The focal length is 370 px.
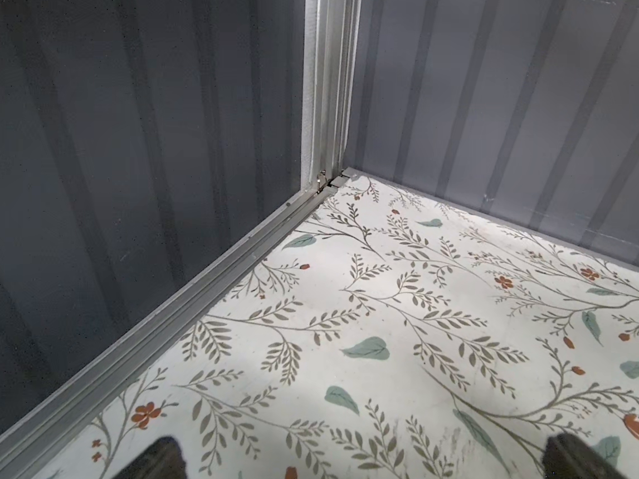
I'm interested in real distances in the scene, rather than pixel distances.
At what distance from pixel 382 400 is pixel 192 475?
106mm

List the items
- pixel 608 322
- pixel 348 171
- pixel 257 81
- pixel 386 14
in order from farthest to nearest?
pixel 348 171 > pixel 386 14 > pixel 257 81 > pixel 608 322

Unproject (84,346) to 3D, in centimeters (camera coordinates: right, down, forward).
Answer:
(-16.2, 7.0, 28.2)

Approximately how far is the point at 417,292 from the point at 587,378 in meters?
0.13

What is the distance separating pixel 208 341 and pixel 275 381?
5.3cm

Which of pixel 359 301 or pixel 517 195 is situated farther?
pixel 517 195

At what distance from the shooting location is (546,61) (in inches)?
12.83

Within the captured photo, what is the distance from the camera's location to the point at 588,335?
266 mm

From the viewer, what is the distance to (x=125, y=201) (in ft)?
0.89

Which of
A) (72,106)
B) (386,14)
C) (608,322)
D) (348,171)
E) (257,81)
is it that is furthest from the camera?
(348,171)

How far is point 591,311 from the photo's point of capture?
285 millimetres

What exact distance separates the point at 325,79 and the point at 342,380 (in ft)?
0.99

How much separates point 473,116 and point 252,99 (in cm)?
22.3

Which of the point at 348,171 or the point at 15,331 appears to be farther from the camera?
the point at 348,171

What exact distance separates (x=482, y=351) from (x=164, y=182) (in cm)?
25.8

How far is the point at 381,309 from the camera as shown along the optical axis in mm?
277

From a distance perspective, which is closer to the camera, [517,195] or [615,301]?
[615,301]

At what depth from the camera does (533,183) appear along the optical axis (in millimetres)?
381

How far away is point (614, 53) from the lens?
0.30 m

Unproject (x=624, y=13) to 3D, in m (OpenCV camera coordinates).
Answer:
(0.253, -0.176, 0.285)

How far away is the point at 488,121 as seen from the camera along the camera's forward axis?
0.37 metres

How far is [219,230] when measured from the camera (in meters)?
0.37

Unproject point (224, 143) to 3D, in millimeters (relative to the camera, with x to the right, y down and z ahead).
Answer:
(-80, -77, 336)
